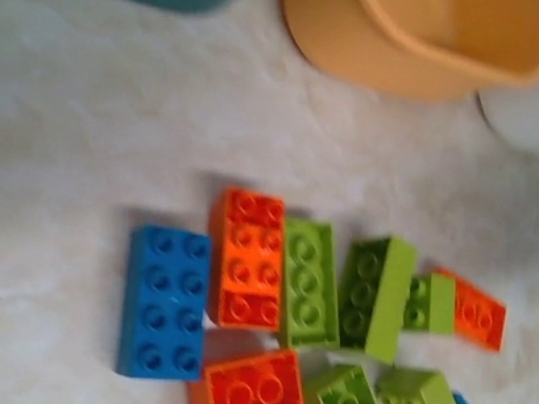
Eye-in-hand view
<question>If the items were listed from top to bottom as they appear in the image, would the blue lego at (161, 345) come after the orange brick at (245, 220)?
A: yes
B: no</question>
<answer>A</answer>
<question>If someone behind the camera can't find the blue lego at (161, 345), should I say check to the right or left of the orange brick at (245, 220)?
A: right
B: left</question>
<answer>B</answer>
<question>Name the side of the orange brick at (245, 220) where the blue lego at (161, 345) isn't, left or right.
A: right
B: left</question>
<answer>A</answer>
